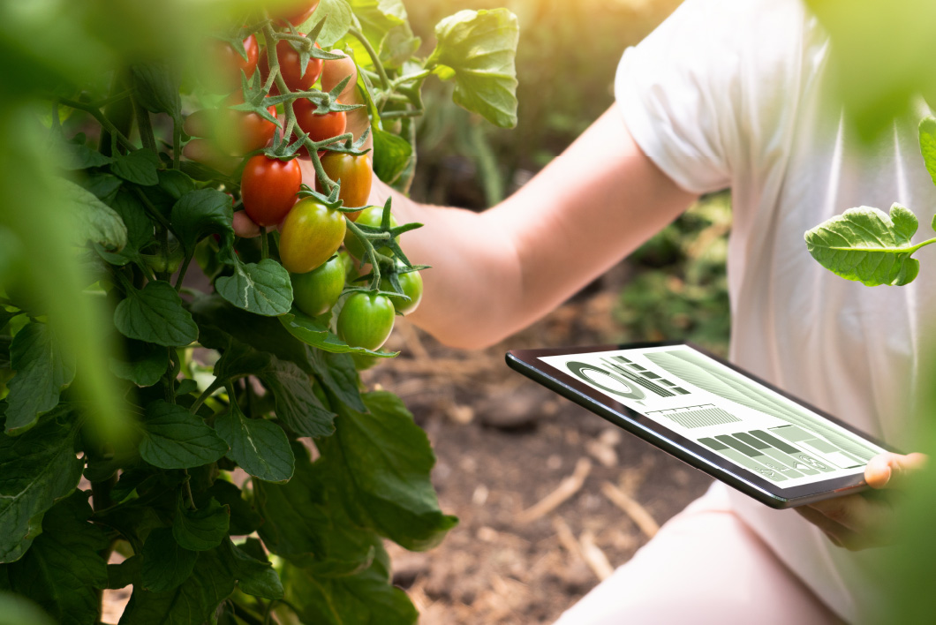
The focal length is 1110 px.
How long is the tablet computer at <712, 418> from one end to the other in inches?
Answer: The true length of the tablet computer at <712, 418>, not its pixel size, is 9.9 inches.
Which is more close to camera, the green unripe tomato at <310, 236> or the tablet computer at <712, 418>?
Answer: Between the green unripe tomato at <310, 236> and the tablet computer at <712, 418>, the lens is nearest to the green unripe tomato.
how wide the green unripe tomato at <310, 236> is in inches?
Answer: For the green unripe tomato at <310, 236>, the width is 1.5 inches.
